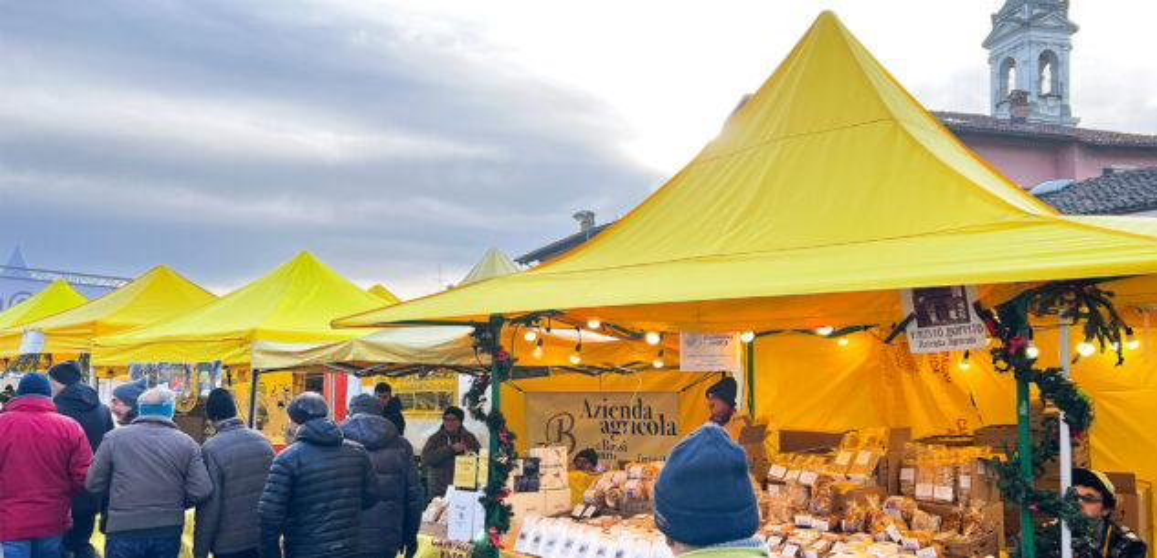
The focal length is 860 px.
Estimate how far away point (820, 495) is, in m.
5.086
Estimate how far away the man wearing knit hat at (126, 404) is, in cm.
646.5
